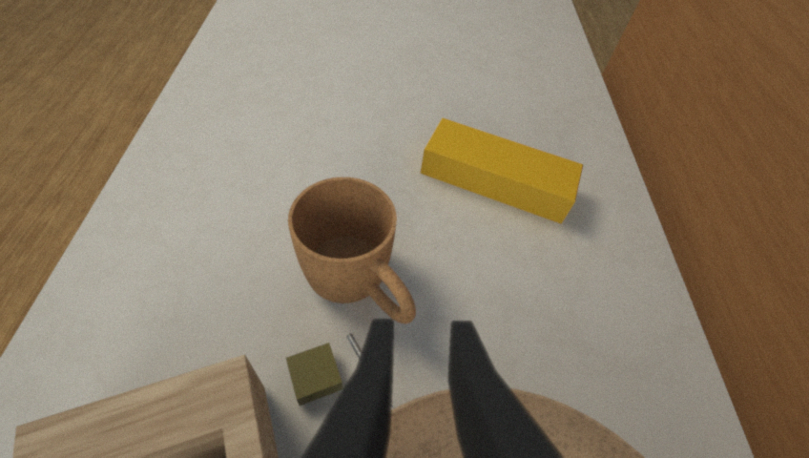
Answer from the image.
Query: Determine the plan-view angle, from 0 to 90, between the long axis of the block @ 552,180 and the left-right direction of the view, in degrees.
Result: 22 deg
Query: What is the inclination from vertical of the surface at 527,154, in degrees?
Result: 90 deg
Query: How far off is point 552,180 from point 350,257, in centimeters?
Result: 19.0 centimeters
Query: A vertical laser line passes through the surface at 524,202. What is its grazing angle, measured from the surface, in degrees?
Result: 0 deg
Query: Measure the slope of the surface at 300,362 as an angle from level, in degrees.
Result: 0 deg
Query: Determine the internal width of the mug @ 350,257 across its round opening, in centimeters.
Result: 6.9 centimeters
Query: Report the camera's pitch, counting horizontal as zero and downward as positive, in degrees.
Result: 53 deg
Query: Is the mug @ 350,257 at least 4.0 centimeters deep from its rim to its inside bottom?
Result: Yes
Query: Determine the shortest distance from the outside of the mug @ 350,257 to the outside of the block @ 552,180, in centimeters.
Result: 9.1 centimeters
